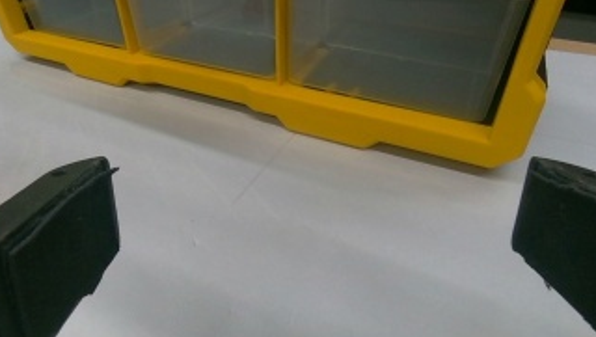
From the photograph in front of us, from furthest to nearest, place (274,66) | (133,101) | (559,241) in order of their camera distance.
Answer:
(133,101) → (274,66) → (559,241)

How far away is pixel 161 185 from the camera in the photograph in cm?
21.4

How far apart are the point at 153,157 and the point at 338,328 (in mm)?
144

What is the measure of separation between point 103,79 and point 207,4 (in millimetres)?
119

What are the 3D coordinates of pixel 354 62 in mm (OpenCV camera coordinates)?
(31, -58, 222)

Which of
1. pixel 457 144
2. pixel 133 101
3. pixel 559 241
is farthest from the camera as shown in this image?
pixel 133 101

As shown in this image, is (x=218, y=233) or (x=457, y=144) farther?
(x=457, y=144)

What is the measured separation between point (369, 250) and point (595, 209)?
0.379 ft

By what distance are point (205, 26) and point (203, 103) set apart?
0.180 ft

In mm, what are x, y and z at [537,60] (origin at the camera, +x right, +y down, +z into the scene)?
(104, -47, 179)

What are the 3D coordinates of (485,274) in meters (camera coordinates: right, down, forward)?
(0.078, 0.044, 0.173)

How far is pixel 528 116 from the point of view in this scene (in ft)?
0.62

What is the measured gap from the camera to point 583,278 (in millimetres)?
76

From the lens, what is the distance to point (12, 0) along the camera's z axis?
30.8 centimetres

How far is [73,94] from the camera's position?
0.957 feet

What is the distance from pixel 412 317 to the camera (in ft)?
0.52

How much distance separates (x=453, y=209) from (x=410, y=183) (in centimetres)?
2.6

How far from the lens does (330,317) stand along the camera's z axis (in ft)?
0.51

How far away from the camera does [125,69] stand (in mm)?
285

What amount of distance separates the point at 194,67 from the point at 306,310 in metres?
0.18

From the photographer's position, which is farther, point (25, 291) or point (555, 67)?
point (555, 67)

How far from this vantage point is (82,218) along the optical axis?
7.5 cm

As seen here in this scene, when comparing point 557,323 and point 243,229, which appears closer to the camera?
point 557,323
